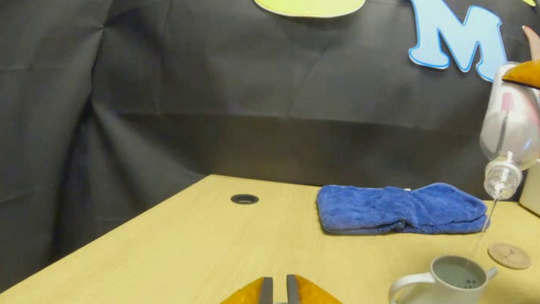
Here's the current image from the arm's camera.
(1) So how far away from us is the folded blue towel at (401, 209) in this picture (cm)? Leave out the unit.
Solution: 38.2
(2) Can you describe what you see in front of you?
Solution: A clear bottle is being tipped over a pale cup on a light wooden table, with a blue towel nearby and a dark cloth backdrop behind.
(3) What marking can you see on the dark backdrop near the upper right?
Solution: There is a light blue letter M with a white edge.
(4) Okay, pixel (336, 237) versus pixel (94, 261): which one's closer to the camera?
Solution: pixel (94, 261)
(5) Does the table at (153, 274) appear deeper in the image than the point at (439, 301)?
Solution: Yes.
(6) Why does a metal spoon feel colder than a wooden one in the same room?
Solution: Metal conducts heat away from your hand faster than wood does.
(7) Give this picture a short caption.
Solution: Pouring from a bottle into a cup
